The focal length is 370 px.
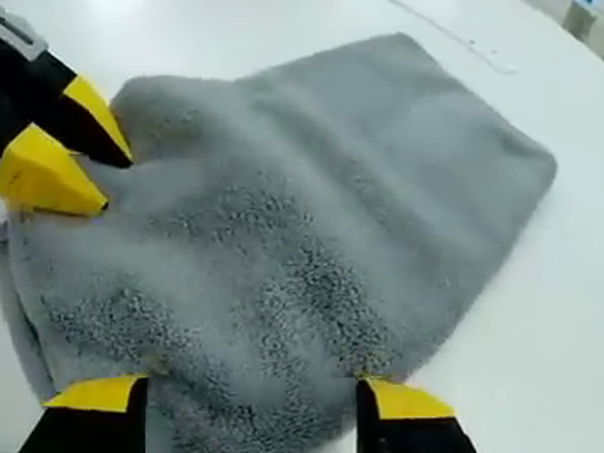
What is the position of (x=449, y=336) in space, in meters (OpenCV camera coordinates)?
(0.071, 0.052, 0.161)

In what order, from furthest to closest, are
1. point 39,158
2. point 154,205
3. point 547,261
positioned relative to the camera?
1. point 547,261
2. point 154,205
3. point 39,158

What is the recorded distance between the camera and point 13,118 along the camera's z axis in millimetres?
101

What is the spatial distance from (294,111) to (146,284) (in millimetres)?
125

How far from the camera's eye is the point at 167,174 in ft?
0.512

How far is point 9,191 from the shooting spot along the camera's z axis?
0.352 ft

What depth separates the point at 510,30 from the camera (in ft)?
1.515

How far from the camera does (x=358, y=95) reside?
233 mm

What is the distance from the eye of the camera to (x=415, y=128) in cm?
22.6

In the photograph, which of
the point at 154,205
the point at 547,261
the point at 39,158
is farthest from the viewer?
the point at 547,261

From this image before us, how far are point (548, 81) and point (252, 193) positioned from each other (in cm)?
44.4

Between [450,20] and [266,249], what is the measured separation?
444 mm

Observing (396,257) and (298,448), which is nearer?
(298,448)

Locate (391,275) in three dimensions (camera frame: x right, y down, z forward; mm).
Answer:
(38, 21, 153)

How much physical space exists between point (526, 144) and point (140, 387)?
0.958 feet

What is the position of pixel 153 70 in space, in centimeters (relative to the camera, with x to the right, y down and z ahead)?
(-10.6, -11.4, 23.6)

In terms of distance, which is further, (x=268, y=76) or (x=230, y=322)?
(x=268, y=76)

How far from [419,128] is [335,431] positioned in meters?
0.184

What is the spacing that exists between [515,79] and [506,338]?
0.314 meters

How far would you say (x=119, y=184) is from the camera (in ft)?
0.490

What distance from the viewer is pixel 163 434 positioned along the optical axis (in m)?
0.105

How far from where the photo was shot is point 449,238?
0.174 metres
